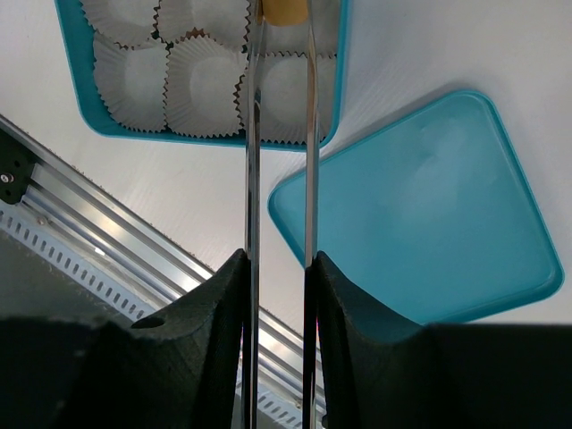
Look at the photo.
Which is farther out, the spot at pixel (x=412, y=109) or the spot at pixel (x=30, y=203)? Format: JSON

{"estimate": "spot at pixel (x=30, y=203)"}

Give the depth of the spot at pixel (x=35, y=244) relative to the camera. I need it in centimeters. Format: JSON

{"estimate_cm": 39.1}

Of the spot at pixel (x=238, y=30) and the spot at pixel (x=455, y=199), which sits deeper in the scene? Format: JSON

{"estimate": "spot at pixel (x=455, y=199)"}

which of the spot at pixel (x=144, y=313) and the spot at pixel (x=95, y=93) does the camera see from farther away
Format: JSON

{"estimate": "spot at pixel (x=144, y=313)"}

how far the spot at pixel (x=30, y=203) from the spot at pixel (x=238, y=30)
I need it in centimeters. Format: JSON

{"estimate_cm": 29.9}

